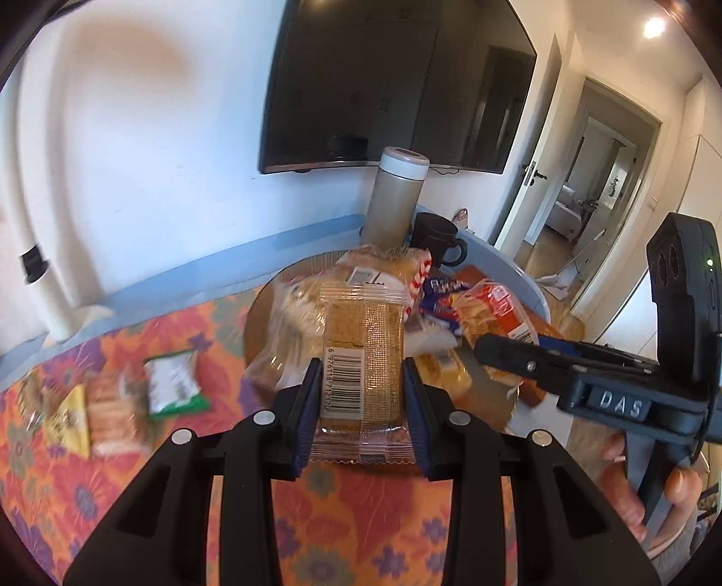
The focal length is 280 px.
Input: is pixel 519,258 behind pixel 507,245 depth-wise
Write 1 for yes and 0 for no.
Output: 1
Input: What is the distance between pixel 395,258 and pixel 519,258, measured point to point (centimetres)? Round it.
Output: That's roughly 263 cm.
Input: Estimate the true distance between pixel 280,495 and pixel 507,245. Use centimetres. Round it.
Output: approx 195 cm
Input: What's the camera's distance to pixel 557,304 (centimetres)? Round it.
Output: The depth is 203 cm.
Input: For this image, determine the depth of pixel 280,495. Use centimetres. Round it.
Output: The depth is 18 cm.
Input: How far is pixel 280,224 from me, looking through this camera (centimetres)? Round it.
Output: Somewhere near 47 cm.
